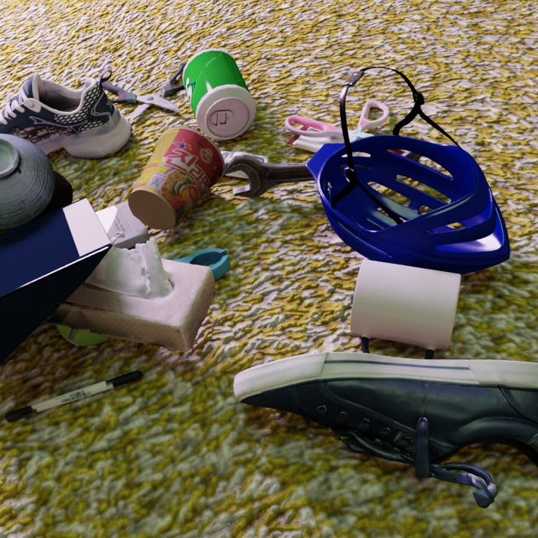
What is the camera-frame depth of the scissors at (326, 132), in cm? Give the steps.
Edge pixels: (287, 130), (389, 110)
True span across the line of sight ≈ 14.6 cm
Apparent span = √((389 − 287)² + (130 − 110)²) = 104 px
Focal length ≈ 690 px
Distance = focal length × true span ÷ apparent span = 690 × 14.6 ÷ 104 = 96.9 cm
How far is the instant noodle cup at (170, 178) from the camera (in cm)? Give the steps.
Edge pixels: (208, 138), (134, 215)
True span across the line of sight ≈ 13.8 cm
Apparent span = √((208 − 134)² + (215 − 138)²) = 107 px
Distance = focal length × true span ÷ apparent span = 690 × 13.8 ÷ 107 = 89.0 cm
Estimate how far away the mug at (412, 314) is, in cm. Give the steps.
Edge pixels: (352, 300), (455, 317)
True span across the line of sight ≈ 10.7 cm
Apparent span = √((455 − 352)² + (317 − 300)²) = 104 px
Distance = focal length × true span ÷ apparent span = 690 × 10.7 ÷ 104 = 71.0 cm
